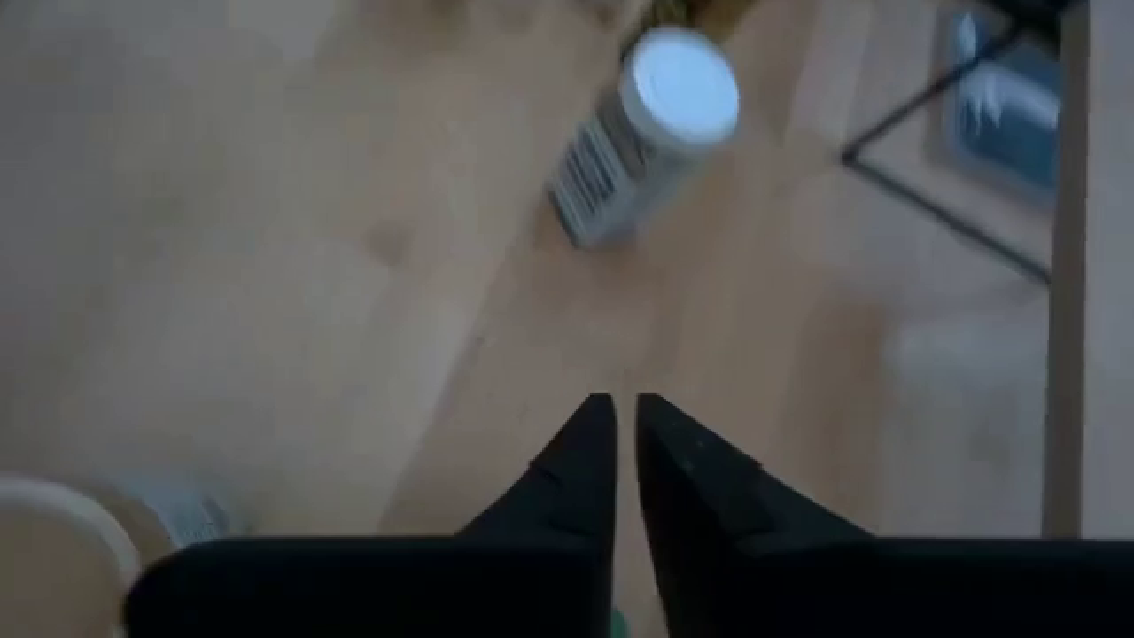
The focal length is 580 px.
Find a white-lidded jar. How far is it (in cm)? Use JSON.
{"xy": [663, 121], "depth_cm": 20.7}
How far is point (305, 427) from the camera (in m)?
0.240
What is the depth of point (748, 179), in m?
0.354
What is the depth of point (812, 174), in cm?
37.3
